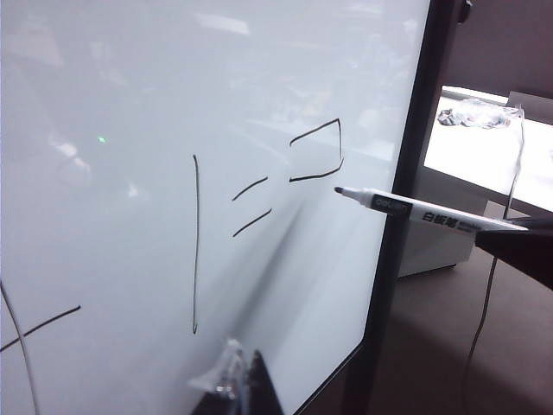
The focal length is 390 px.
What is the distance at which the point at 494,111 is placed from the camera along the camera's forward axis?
118.9 cm

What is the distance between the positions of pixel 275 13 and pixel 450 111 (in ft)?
3.63

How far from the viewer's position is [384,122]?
1.229ft

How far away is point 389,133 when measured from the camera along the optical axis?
39.2 centimetres

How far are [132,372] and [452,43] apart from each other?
1.263ft

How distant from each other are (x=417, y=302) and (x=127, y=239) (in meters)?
1.58

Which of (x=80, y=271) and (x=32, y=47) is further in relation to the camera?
(x=80, y=271)

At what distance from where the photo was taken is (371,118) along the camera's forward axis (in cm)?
35.4

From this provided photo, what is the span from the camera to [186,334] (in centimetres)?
26.4

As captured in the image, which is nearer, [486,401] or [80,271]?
[80,271]

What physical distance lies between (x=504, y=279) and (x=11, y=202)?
6.373 ft

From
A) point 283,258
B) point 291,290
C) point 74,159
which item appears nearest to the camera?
point 74,159

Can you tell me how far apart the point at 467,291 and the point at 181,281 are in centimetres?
167.7

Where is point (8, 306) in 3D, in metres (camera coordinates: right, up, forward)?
(-0.118, -0.042, 0.167)

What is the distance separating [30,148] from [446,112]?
122.7 centimetres

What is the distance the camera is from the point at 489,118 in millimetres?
1165

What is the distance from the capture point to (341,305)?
46.6 centimetres

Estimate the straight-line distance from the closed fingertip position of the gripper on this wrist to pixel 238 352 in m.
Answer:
0.24

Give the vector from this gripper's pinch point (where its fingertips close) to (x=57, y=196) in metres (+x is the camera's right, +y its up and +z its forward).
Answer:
(-0.086, 0.043, 0.072)

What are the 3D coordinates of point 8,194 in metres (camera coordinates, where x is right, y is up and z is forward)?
(-0.106, 0.005, 0.152)

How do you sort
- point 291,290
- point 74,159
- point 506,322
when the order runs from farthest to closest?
point 506,322 → point 291,290 → point 74,159

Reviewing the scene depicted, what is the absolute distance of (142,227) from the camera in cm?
20.5

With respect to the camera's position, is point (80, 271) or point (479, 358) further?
point (479, 358)

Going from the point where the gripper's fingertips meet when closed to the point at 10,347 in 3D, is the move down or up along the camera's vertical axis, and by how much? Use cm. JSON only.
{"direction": "down", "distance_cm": 2.4}

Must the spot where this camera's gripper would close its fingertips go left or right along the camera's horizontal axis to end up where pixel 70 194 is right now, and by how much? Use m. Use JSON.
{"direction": "left", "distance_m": 0.083}

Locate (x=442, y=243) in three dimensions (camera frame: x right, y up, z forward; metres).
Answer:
(0.682, -0.149, 1.690)

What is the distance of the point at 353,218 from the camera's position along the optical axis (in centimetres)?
40.2
